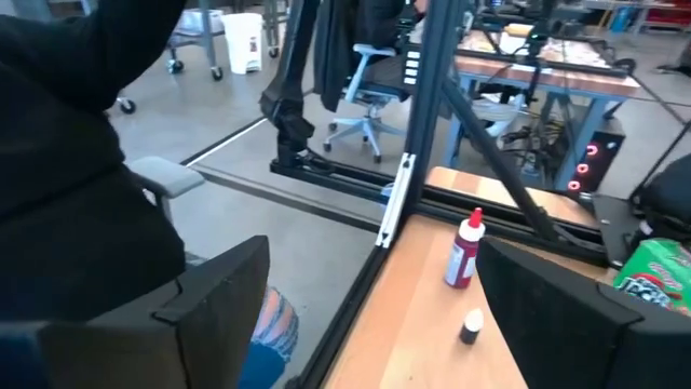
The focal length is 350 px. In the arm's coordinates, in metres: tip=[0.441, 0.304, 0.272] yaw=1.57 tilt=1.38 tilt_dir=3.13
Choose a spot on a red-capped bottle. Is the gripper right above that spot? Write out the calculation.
Red-capped bottle: at (465, 251)
Where the gripper would land: below the image
Gap right in the image ≈ 0.147 m
Gap up in the image ≈ 0.250 m
Image right, in the arm's axes = (cos(yaw), sin(yaw)) = (cos(1.57), sin(1.57)) = (0.001, 1.000)
Image up, in the arm's axes = (-sin(yaw), cos(yaw)) = (-1.000, 0.001)
Move = gap right * image right + gap up * image up = 0.147 * (0.001, 1.000) + 0.250 * (-1.000, 0.001) = (-0.250, 0.147) m
Target = tip + move = (0.441, 0.304) + (-0.250, 0.147) = (0.191, 0.451) m
Distance to move = sqrt((-0.250)^2 + 0.147^2) = 0.290 m
Lined up (within 0.02 m)? 0.290 >= 0.02, so no
